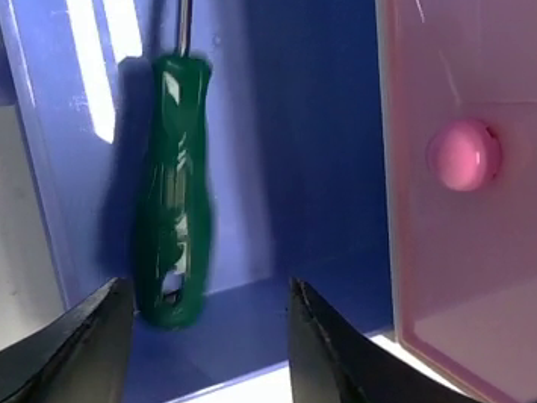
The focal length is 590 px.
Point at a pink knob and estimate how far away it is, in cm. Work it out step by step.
Position in the image: (463, 152)
Endpoints: (440, 180), (489, 131)
Span in pixels = √((489 − 440)² + (180 − 131)²) = 69 px
Real span ≈ 1.8 cm
Depth = focal length × real span / span in pixels = 590 × 1.8 / 69 = 15.4 cm
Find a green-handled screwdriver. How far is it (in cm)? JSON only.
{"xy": [174, 215], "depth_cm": 22.4}
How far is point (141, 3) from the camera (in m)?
0.230
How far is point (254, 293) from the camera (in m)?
0.263
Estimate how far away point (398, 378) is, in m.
0.085
